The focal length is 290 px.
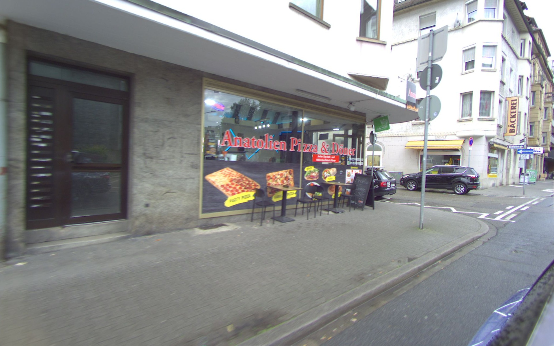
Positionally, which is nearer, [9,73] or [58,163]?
[9,73]

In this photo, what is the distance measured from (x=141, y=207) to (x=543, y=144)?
166 ft

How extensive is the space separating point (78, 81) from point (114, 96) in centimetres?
53

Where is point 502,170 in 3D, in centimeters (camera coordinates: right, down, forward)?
(1809, 4, 2263)

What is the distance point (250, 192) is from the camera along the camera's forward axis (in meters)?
6.45

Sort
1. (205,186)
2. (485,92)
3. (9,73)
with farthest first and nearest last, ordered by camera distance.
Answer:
(485,92)
(205,186)
(9,73)

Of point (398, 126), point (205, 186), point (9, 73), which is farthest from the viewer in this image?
point (398, 126)

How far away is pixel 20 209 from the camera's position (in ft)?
12.7

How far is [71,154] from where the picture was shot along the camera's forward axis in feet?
14.7

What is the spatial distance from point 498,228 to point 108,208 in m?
9.43

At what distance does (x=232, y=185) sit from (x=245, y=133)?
5994 millimetres

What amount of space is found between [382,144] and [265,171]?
2041cm

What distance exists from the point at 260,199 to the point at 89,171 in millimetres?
3361

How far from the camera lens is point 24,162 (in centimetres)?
388

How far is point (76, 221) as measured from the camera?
4.56m

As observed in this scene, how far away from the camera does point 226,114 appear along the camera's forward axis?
10900mm

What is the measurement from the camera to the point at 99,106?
4.73 meters

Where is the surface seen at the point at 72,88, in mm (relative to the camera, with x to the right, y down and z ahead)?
(-3128, -1219, 4469)

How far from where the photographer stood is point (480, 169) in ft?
65.0

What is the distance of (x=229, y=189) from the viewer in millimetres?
6075

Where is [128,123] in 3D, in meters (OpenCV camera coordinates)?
(-2.54, -0.78, 5.03)

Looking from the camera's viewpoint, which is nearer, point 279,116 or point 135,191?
point 135,191

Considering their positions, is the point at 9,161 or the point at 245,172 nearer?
the point at 9,161
